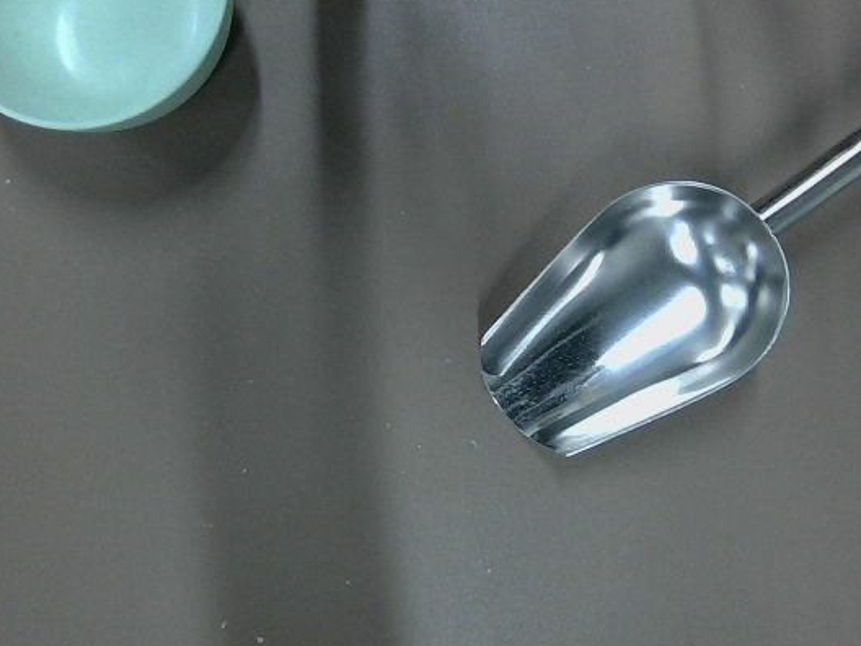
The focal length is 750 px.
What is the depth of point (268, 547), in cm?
37.5
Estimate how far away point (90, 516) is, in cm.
37.6
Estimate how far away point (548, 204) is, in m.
0.38
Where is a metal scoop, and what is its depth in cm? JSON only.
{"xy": [662, 302], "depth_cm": 35.6}
